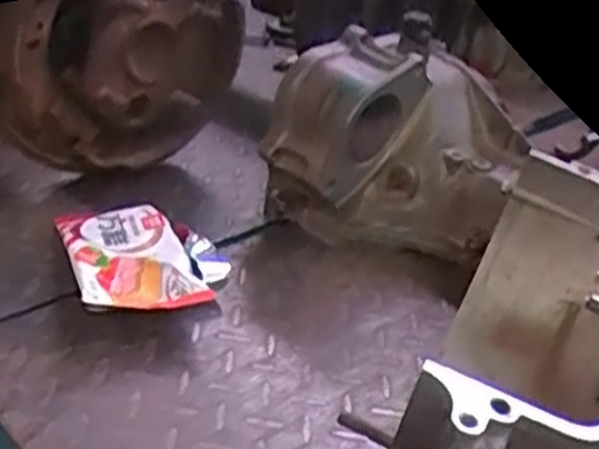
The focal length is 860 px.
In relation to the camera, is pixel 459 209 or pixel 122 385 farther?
pixel 459 209

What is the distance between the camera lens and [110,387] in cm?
55.0

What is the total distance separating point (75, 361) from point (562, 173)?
0.362m

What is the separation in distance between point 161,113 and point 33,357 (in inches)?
11.12

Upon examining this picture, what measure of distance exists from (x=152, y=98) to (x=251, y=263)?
6.92 inches

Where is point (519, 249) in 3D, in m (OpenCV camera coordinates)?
(0.162, 0.018, 0.629)

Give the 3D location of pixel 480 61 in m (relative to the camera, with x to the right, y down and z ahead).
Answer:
(0.236, -0.212, 1.115)

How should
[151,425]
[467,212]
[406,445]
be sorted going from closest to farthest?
[406,445], [151,425], [467,212]

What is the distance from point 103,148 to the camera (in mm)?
744

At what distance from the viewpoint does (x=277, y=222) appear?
0.748 meters

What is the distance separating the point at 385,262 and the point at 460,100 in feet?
0.554

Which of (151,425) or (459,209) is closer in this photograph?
(151,425)

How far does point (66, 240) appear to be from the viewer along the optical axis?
0.653 m

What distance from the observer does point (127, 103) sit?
72.2 cm

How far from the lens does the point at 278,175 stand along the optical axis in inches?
29.28

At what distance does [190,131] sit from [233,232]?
12.8 cm

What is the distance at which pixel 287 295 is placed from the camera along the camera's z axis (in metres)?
0.662

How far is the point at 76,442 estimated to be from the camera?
50.8 centimetres

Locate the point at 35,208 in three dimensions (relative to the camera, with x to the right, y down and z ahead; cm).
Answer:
(-22.3, -1.4, 72.5)

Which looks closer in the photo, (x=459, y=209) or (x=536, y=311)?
(x=536, y=311)

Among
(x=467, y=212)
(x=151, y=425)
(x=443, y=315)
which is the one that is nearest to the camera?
(x=151, y=425)

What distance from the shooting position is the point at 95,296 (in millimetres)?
585

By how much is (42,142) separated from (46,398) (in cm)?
25.6
